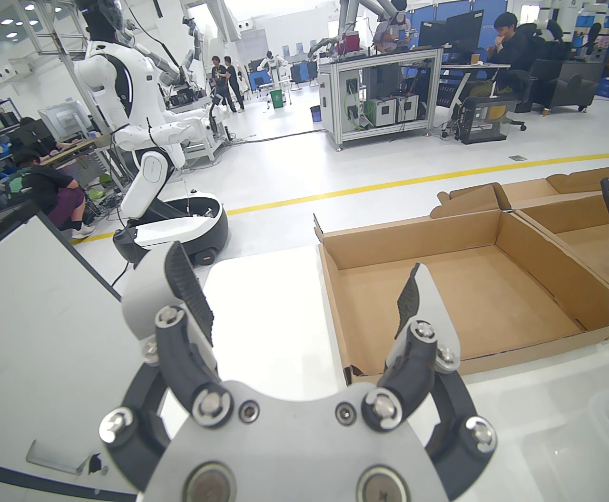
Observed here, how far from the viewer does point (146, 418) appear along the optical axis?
2.65 inches

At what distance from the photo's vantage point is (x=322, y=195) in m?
2.079

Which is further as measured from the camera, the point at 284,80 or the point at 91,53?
the point at 284,80

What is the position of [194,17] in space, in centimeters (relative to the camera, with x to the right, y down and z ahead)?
(-144.5, -334.2, 294.3)

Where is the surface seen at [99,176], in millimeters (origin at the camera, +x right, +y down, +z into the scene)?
(-2855, -1132, 3144)

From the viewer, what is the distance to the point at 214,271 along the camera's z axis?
47.5cm

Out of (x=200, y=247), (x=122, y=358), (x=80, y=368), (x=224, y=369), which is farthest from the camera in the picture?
(x=200, y=247)

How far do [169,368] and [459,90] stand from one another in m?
3.431

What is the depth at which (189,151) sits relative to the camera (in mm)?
3361

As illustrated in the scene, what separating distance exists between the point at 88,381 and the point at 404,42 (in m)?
3.801

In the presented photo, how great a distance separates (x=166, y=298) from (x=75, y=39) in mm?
5209

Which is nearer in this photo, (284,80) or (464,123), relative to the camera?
(464,123)

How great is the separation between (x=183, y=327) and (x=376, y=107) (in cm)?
320.4

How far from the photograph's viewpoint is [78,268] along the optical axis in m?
0.447

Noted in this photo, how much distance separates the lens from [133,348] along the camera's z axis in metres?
0.548

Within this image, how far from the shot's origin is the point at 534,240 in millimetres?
314

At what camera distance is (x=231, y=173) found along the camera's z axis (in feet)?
9.507

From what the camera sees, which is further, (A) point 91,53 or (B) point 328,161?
(B) point 328,161

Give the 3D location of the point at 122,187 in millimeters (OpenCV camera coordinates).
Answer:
(-2262, -863, 2850)

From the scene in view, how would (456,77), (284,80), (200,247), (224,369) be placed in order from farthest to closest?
1. (284,80)
2. (456,77)
3. (200,247)
4. (224,369)

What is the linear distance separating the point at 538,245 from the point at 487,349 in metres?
0.181

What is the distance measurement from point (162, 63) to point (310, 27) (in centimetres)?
349.3

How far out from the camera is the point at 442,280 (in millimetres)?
358
